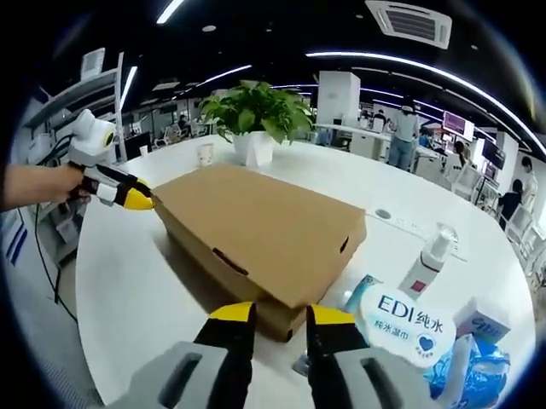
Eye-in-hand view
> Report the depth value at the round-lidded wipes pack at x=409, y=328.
The round-lidded wipes pack at x=409, y=328 sits about 0.099m away.
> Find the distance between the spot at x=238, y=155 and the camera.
Around 0.614m.
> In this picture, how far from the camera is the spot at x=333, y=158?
About 0.766m.
